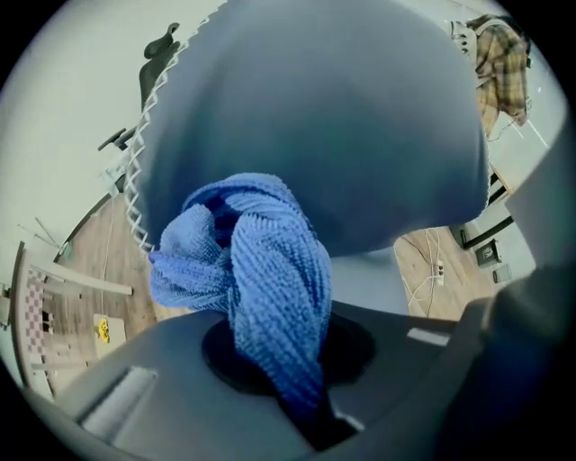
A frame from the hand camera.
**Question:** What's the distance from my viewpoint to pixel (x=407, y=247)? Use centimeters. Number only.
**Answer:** 80.9

